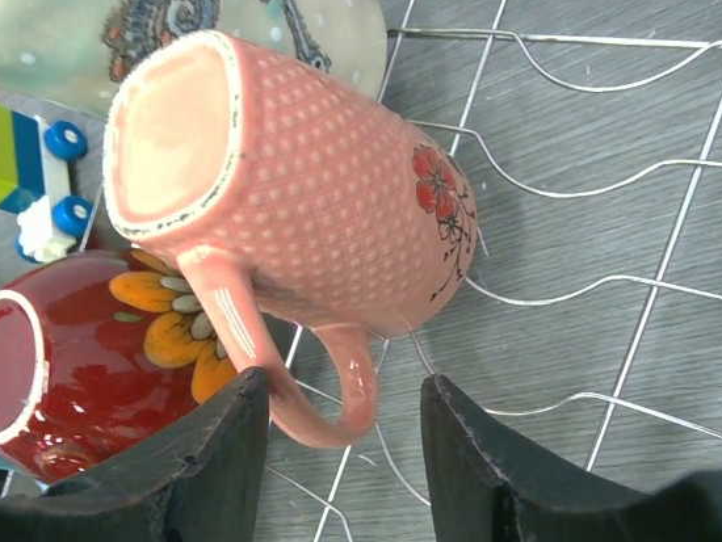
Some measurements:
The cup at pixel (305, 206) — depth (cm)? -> 13.5 centimeters
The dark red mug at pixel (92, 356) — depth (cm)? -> 19.5 centimeters
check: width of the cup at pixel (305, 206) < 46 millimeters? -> No
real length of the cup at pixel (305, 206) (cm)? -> 10.5 centimeters
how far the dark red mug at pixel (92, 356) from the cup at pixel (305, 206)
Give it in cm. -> 10.7 centimeters
